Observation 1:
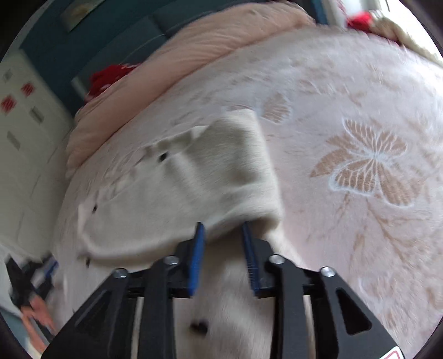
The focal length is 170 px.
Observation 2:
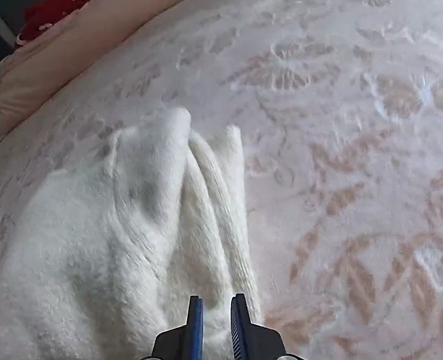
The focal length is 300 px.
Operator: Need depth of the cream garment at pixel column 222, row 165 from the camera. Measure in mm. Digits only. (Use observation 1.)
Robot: 192
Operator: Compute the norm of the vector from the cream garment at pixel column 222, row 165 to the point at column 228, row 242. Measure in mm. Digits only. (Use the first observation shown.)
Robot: 84
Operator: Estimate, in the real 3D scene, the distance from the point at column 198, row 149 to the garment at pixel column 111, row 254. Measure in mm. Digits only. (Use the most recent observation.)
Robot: 109
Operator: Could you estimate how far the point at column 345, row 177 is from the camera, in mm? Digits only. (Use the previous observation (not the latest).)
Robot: 140
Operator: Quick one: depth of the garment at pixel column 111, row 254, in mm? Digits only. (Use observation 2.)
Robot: 182
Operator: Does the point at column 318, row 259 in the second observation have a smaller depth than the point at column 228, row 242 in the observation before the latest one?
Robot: no
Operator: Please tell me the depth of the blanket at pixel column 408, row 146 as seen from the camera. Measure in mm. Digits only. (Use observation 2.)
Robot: 211
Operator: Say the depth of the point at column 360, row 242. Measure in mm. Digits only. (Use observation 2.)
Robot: 180
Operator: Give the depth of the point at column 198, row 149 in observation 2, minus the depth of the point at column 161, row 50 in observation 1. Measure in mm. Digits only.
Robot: -375
